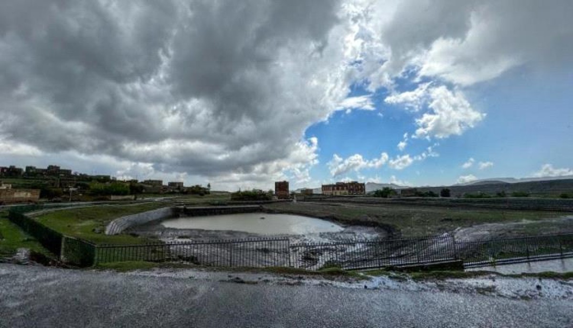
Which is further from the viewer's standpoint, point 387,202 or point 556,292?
point 387,202

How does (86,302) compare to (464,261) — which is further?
(464,261)

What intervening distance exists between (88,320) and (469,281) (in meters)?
11.9

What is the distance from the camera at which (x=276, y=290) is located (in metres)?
8.34

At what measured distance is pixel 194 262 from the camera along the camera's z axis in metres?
16.7

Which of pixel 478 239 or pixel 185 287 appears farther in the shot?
pixel 478 239

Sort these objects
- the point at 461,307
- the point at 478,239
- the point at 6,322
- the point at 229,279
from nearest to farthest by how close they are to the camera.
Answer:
the point at 6,322 < the point at 461,307 < the point at 229,279 < the point at 478,239

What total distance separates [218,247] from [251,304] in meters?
16.8

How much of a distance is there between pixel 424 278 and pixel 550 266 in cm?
979

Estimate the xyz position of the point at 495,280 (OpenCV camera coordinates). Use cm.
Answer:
(772, 430, 973)

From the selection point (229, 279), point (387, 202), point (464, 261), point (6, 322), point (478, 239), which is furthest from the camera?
point (387, 202)

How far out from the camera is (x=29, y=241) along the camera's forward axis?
1652 cm

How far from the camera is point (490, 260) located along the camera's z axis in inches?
599

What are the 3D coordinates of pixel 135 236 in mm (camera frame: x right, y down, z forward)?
(-16194, 7828, 28359)

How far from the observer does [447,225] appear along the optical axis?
29391 millimetres

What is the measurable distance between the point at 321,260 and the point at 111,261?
13411 mm

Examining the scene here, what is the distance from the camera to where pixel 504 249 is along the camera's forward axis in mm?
17406

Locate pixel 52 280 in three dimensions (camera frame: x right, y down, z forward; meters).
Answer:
(-8.08, 4.01, 9.10)

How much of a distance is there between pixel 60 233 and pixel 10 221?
18.2 metres

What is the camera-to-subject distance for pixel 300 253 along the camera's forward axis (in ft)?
69.4

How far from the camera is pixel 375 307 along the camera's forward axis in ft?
23.7

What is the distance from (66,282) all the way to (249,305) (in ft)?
21.4

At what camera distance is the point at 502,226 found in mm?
23984
